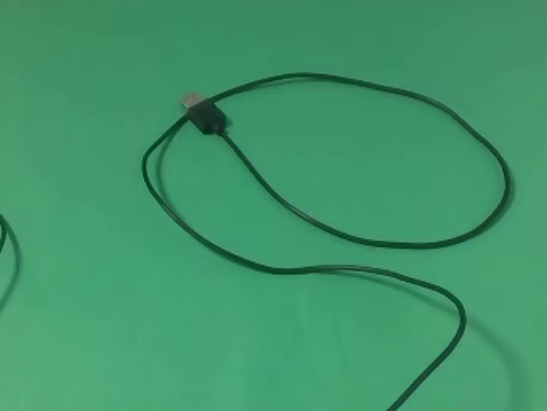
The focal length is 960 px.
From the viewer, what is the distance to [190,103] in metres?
0.524

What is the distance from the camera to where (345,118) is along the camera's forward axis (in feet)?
1.714

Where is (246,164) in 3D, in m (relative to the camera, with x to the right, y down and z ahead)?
(-0.014, -0.021, 0.502)

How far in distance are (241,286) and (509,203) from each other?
134mm

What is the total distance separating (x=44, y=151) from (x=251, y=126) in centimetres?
11.3

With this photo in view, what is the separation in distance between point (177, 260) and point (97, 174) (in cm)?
7.8

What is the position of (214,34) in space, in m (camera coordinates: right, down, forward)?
(-0.036, -0.102, 0.581)

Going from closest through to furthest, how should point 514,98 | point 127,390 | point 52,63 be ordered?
point 127,390
point 514,98
point 52,63

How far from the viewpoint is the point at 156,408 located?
0.403 m

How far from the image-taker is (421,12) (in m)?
0.581

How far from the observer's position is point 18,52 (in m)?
0.582

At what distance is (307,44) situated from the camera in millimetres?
568

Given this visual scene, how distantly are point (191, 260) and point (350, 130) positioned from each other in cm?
11.7

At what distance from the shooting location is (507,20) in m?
0.571

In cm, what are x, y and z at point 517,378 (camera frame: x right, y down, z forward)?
(9.9, 7.1, 40.5)

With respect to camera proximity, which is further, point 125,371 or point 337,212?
point 337,212

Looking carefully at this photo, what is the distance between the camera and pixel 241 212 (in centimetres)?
47.9

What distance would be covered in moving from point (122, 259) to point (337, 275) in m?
0.104

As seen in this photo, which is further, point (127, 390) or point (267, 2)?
point (267, 2)

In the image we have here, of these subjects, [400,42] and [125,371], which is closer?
[125,371]

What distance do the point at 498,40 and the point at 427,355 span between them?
0.220 metres

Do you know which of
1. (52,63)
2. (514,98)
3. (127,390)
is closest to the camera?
(127,390)

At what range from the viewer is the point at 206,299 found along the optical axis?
44.3cm
